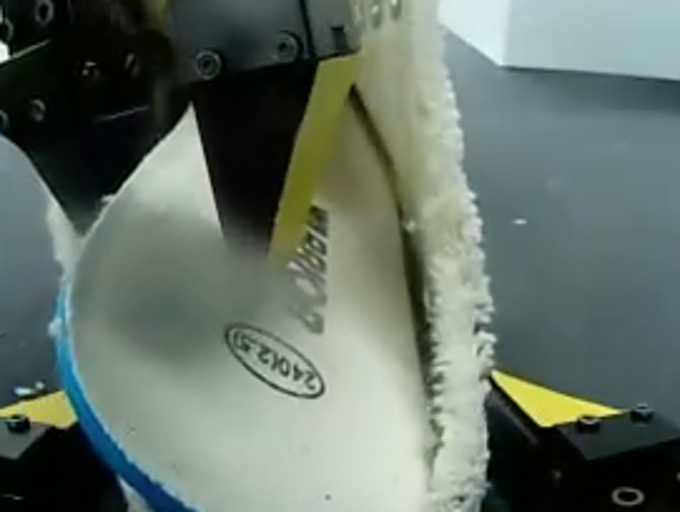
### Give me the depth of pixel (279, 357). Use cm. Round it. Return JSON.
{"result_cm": 8}

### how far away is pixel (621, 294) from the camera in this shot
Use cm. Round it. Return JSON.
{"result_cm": 17}

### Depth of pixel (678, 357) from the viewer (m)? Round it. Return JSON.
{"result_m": 0.15}

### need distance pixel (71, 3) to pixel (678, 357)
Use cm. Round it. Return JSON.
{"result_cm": 19}

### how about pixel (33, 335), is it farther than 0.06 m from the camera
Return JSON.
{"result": true}

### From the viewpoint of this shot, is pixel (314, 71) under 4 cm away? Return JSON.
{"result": false}

